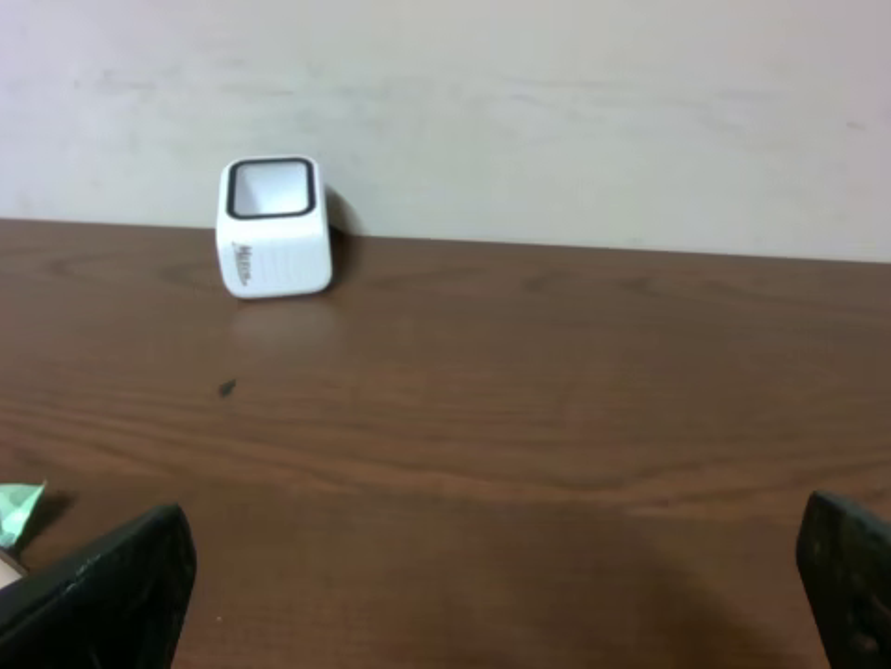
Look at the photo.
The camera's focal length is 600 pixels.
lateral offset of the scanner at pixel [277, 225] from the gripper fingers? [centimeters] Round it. left by 16
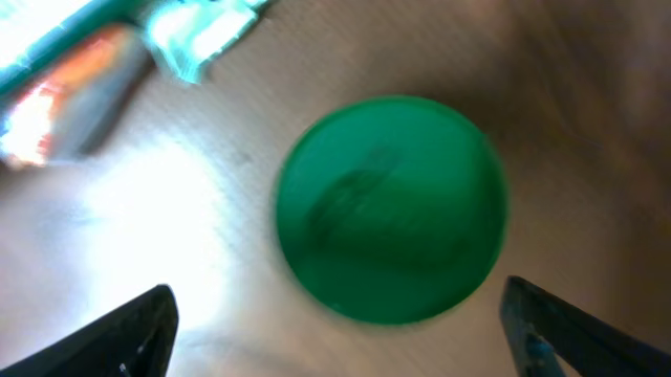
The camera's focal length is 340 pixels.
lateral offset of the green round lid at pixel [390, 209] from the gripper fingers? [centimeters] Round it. right by 2
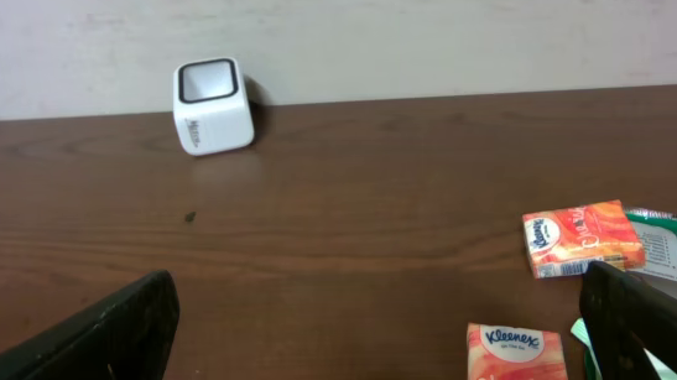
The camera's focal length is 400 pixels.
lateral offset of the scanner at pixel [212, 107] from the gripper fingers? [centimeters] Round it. left by 19
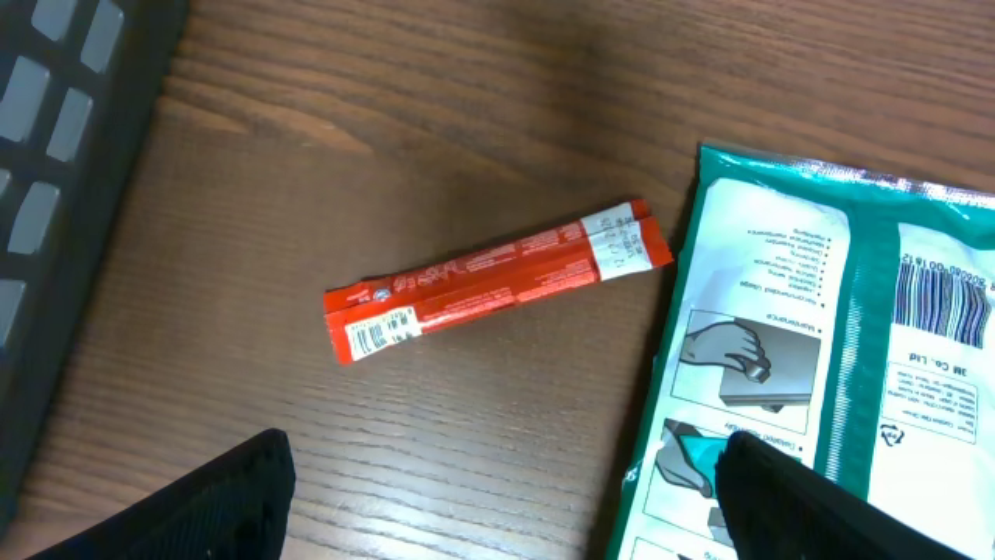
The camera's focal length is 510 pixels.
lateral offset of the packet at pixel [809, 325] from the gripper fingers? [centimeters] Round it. right by 12
